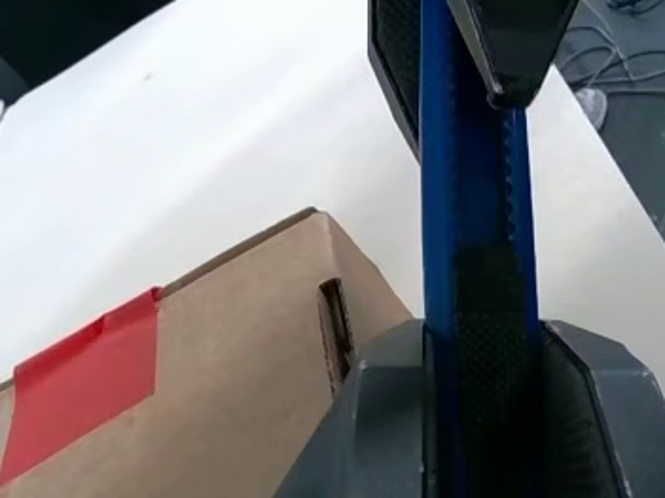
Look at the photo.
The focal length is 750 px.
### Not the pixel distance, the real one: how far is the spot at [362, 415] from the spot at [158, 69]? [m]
0.588 m.

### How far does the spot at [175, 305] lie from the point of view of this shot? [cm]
18.8 cm.

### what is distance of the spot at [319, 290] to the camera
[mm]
160 mm.

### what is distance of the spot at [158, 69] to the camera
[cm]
62.0 cm.

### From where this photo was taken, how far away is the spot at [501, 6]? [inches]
3.6 in.

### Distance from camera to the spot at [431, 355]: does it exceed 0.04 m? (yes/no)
Yes.

